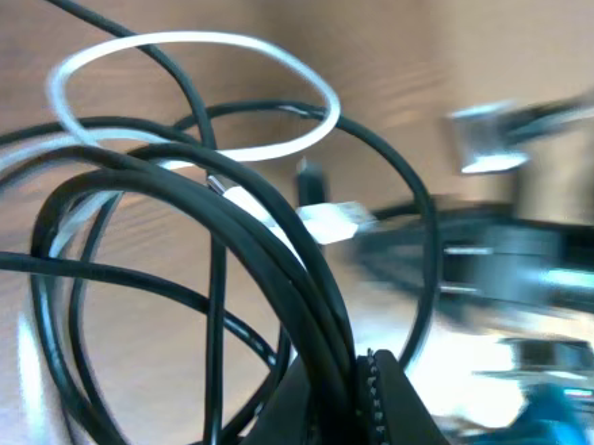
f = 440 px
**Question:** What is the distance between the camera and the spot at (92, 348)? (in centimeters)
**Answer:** around 28.2 cm

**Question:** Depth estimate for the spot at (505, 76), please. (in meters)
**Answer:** around 0.713 m

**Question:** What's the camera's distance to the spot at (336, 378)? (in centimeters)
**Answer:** around 7.8 cm

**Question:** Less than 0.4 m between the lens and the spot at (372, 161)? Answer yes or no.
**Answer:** no

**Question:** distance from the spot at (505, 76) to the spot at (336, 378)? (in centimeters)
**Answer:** around 77.7 cm

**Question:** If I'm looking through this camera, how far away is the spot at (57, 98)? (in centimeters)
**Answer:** around 27.4 cm

